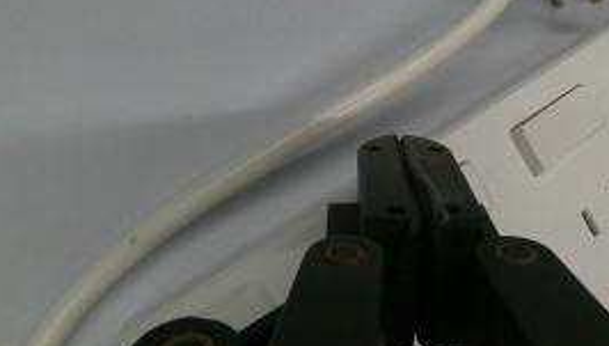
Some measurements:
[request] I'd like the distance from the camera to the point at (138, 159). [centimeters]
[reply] The point at (138, 159) sits about 13.2 centimeters away.
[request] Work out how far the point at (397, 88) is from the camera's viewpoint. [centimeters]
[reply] The depth is 12.5 centimeters.
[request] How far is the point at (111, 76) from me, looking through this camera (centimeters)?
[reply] Its depth is about 13.3 centimeters.
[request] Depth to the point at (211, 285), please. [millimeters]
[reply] Close to 109 millimeters.
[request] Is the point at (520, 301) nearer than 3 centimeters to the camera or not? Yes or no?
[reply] No.
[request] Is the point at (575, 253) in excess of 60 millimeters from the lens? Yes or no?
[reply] Yes.
